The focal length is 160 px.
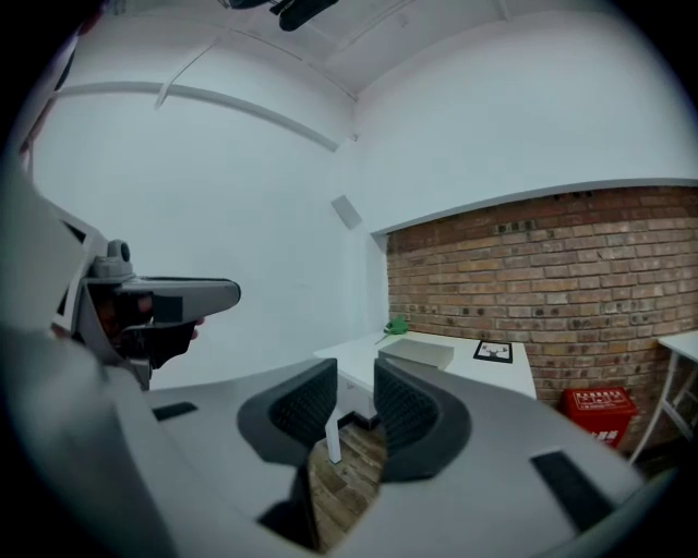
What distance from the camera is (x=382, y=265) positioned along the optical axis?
1141 millimetres

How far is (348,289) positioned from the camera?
1106mm

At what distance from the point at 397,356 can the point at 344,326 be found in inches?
22.18

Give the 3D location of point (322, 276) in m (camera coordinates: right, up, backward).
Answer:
(-0.193, 0.003, -0.983)

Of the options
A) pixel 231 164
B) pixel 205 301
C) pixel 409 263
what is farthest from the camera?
pixel 409 263

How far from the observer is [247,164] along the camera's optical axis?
70.7 cm

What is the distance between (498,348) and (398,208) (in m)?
0.889

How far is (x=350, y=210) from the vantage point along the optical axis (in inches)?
41.21

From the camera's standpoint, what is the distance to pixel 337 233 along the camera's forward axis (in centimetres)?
109.3

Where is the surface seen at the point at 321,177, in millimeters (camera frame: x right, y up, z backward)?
(-232, 701, -1040)

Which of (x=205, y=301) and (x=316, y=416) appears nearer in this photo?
(x=316, y=416)

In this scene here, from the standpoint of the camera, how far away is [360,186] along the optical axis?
42.20 inches

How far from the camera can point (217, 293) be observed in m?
0.113

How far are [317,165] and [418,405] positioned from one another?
132.2 cm

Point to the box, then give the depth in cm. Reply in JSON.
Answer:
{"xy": [418, 351], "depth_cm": 55.8}

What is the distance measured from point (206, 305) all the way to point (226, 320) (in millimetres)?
708

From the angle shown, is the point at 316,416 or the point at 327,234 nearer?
the point at 316,416

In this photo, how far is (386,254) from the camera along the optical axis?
1.172 m
